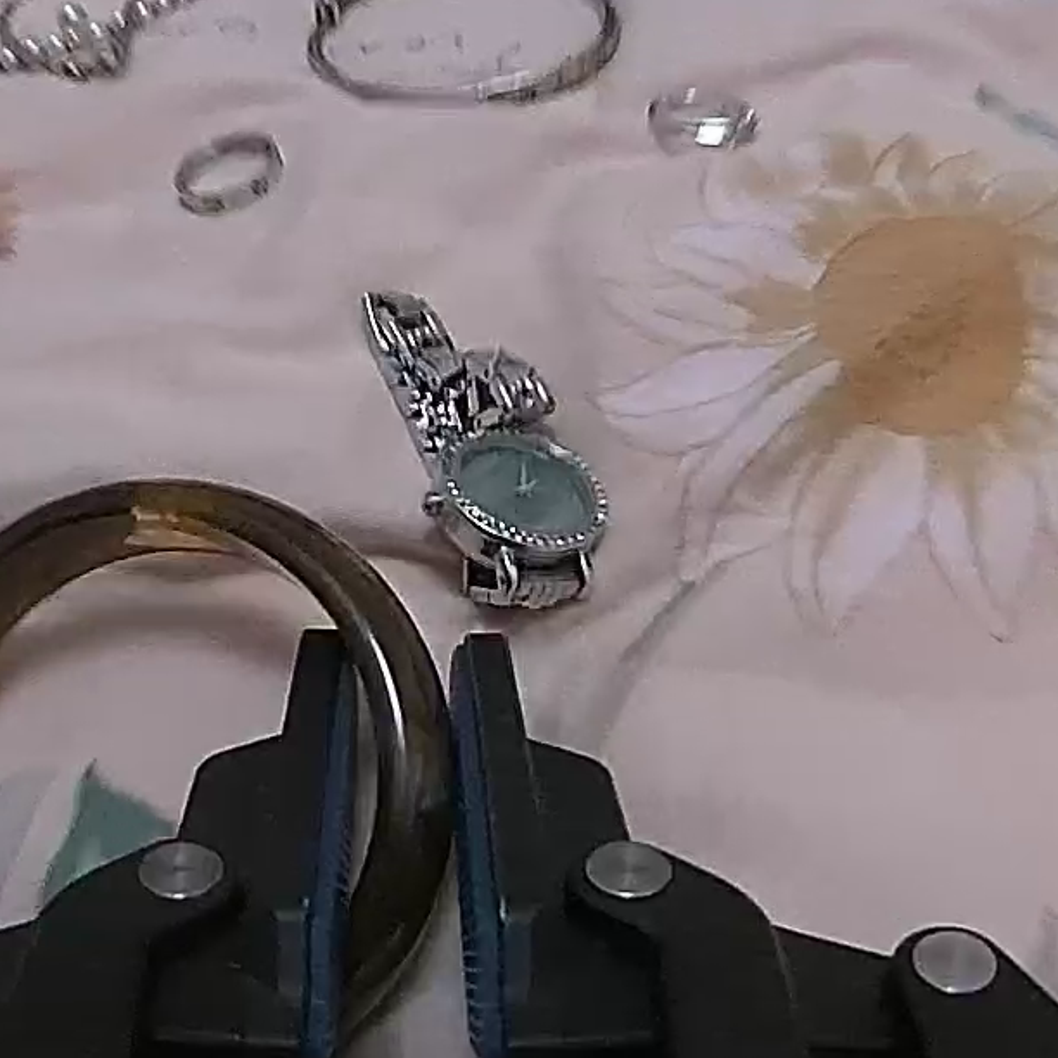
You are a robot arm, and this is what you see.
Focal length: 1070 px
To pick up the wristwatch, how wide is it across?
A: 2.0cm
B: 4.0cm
A
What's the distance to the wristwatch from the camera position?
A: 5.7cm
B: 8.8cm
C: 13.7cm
C
